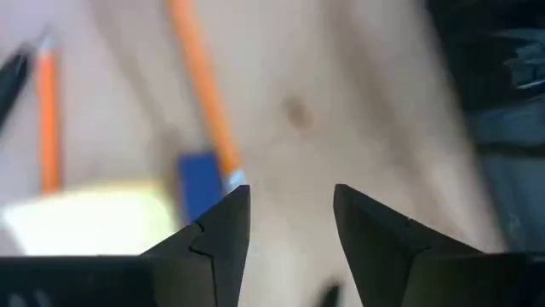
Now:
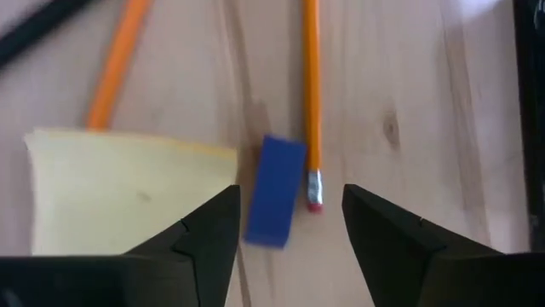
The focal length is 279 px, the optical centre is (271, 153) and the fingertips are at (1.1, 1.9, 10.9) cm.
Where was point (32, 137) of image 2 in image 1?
[5, 212]
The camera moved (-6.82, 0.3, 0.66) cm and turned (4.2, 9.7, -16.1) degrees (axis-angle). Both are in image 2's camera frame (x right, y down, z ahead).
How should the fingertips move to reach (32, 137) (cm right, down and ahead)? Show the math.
Same point in image 1: (5, 212)
Lens distortion: small
Corrected for the turn = (5, 212) rotated by (-4.2, -9.7, 16.1) degrees = (-118, 147)
Parallax in x = -118 − 32 = -150 px
Pixels from centre = -118 − 271 = -389 px
Depth = (focal length × move right − pixels from centre × move ahead) / parallax = (279 × (-6.82) − (-389) × 0.66) / (-150) = (-1902.78 − (-256.74)) / (-150) = -1646.04 / (-150) = 11.0 cm
Right of the camera ≈ -9.6 cm
Down from the camera ≈ -0.6 cm
Offset = (right, down, depth) − fingertips = (-9.6, -0.6, 11.0) − (1.1, 1.9, 10.9) = (-10.7, -2.5, 0.1) cm
Between the fingers? no
